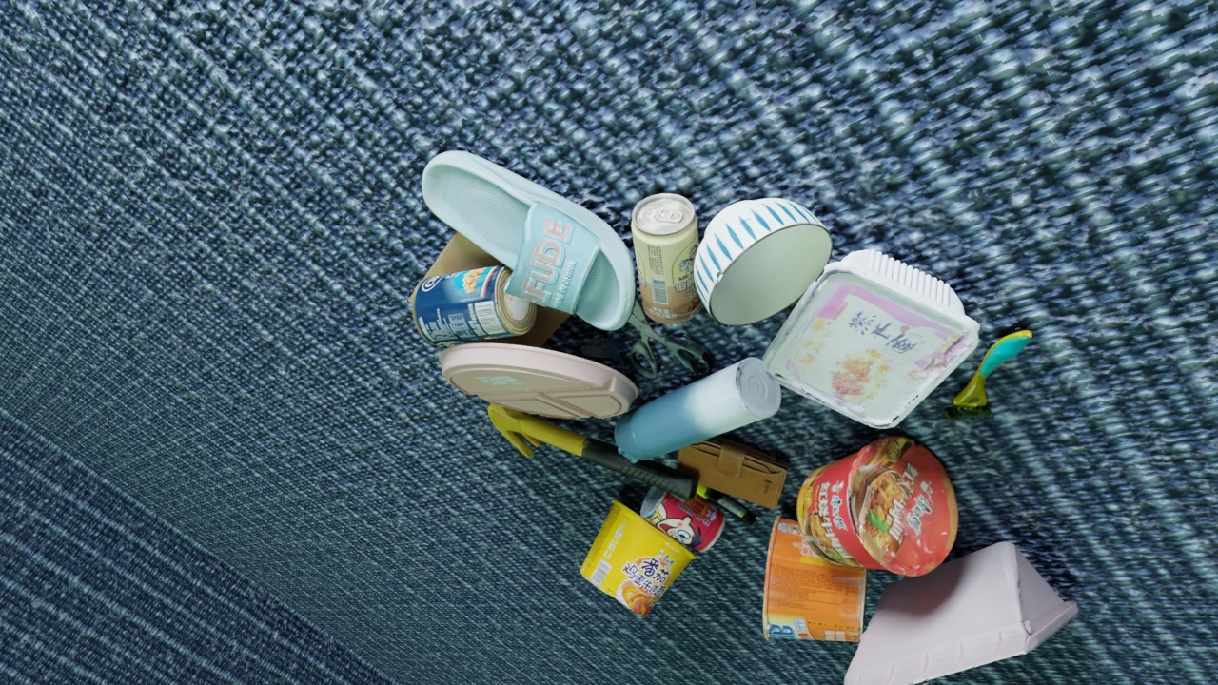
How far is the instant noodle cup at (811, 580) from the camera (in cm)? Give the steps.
Opposite edges: (795, 520), (795, 639)
Real span across the line of sight ≈ 14.3 cm
Span in the image = 639 − 520 = 119 px
Focal length ≈ 870 px
Depth = focal length × real span / span in the image = 870 × 14.3 / 119 = 104.5 cm
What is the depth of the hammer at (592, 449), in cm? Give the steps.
Opposite edges: (493, 423), (696, 492)
Real span across the line of sight ≈ 27.4 cm
Span in the image = √((696 − 493)² + (492 − 423)²) = 214 px
Depth = focal length × real span / span in the image = 870 × 27.4 / 214 = 111.4 cm
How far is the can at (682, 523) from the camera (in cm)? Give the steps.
Opposite edges: (647, 492), (719, 537)
Real span across the line of sight ≈ 10.9 cm
Span in the image = √((719 − 647)² + (537 − 492)²) = 85 px
Depth = focal length × real span / span in the image = 870 × 10.9 / 85 = 111.6 cm
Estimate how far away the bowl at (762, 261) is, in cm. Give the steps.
Opposite edges: (694, 261), (828, 261)
Real span across the line of sight ≈ 11.2 cm
Span in the image = 828 − 694 = 134 px
Depth = focal length × real span / span in the image = 870 × 11.2 / 134 = 72.7 cm
